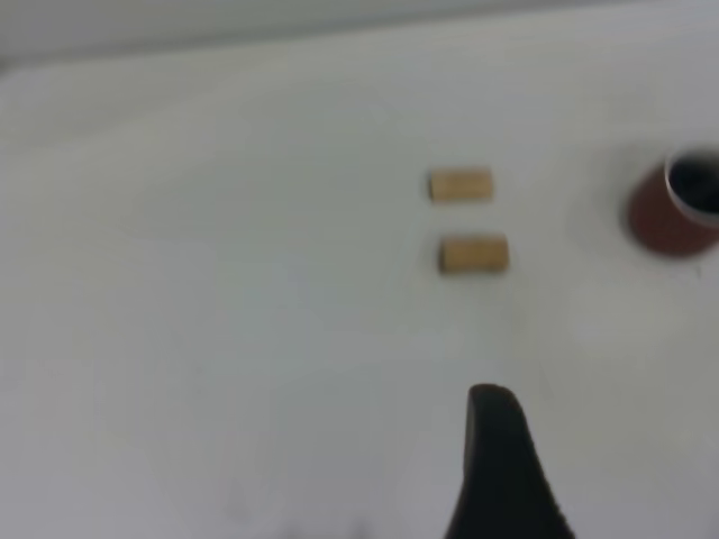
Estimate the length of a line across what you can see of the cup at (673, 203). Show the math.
Real span ≈ 9.8 cm
Opposite edges: (673, 154), (673, 256)
Span in the image = 256 − 154 = 102 px
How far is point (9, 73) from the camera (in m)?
0.734
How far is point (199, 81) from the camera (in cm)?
72.9
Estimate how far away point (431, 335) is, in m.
0.629
